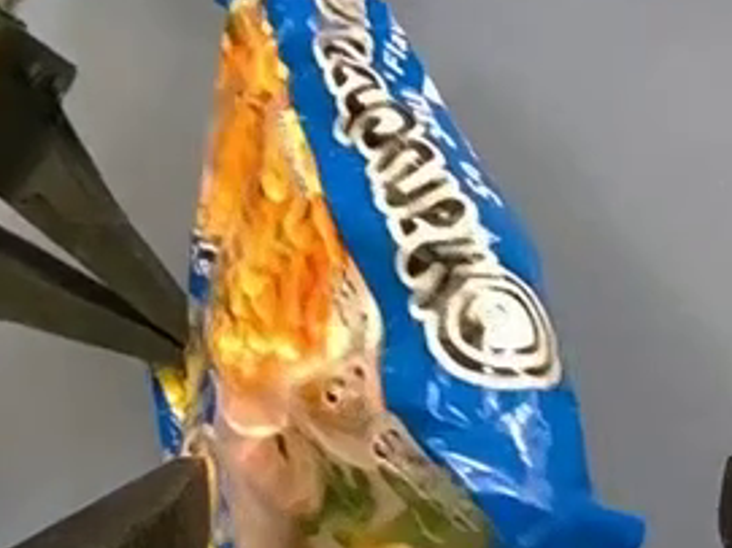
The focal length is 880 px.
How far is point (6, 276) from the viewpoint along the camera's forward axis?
7.49 inches

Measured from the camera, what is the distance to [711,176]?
167mm

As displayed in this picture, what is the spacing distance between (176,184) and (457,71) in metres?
0.090

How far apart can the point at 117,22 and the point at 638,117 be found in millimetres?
215

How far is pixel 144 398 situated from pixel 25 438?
4.4 centimetres

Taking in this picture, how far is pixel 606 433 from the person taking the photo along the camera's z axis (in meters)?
0.153

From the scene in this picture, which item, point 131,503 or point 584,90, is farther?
point 584,90

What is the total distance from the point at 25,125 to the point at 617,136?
0.122 meters

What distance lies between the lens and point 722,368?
0.148m

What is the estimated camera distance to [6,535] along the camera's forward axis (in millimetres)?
227

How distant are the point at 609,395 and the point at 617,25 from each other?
89 mm

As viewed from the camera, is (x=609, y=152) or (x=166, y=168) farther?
(x=166, y=168)

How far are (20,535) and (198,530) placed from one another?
147 millimetres

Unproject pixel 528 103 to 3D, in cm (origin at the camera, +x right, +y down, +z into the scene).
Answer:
(3.7, -3.8, 20.2)

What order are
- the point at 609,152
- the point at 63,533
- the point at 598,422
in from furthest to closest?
1. the point at 609,152
2. the point at 598,422
3. the point at 63,533

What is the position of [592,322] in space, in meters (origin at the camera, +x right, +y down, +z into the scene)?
(0.043, 0.009, 0.166)

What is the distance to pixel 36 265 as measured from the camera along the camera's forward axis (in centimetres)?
19.4

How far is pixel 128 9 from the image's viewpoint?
13.01 inches

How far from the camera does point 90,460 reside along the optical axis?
0.734 ft

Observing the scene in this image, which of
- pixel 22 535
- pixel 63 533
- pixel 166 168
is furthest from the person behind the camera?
pixel 166 168

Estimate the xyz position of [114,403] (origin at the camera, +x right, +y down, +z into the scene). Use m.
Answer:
(-0.065, 0.034, 0.229)

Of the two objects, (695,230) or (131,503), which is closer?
(131,503)

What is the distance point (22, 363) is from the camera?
10.25 inches
